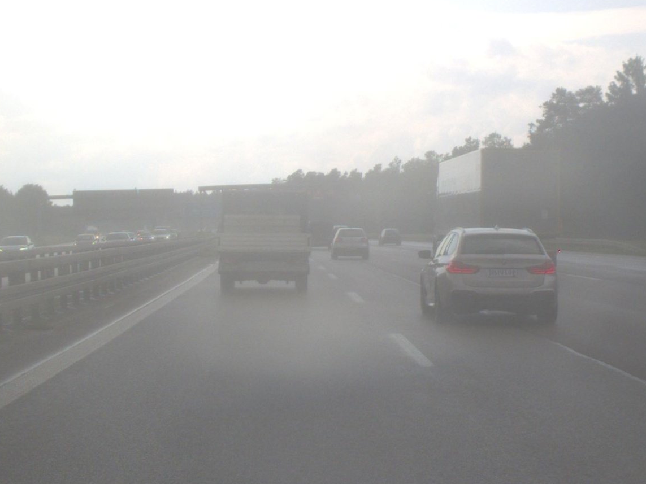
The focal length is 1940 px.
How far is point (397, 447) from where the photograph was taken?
13.2 meters

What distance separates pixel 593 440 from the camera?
13.8m

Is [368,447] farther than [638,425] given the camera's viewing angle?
No

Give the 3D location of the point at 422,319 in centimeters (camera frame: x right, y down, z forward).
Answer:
(142, 110, 2763)

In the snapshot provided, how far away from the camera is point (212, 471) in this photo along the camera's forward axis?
12136mm

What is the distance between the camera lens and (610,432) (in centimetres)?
1415

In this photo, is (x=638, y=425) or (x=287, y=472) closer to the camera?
(x=287, y=472)

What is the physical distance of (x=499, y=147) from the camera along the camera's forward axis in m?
60.7

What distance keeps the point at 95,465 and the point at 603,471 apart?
126 inches

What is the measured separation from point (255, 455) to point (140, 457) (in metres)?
0.80

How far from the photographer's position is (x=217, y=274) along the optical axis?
41.2 m

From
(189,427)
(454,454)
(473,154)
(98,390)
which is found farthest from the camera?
(473,154)

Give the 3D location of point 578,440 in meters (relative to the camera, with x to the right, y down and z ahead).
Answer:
(1.83, 1.41, 13.84)

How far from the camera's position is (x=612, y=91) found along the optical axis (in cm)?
6053

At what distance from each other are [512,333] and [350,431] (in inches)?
519

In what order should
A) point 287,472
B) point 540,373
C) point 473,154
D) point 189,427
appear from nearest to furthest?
point 287,472 < point 189,427 < point 540,373 < point 473,154

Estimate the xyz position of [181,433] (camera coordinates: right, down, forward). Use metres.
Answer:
(-1.05, 1.41, 14.32)

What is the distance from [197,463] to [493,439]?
8.34ft

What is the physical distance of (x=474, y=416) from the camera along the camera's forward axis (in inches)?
605

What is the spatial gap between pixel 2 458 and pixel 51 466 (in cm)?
73

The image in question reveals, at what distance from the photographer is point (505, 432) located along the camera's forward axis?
14.2m

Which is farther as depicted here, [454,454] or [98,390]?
[98,390]

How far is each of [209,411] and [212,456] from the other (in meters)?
2.96
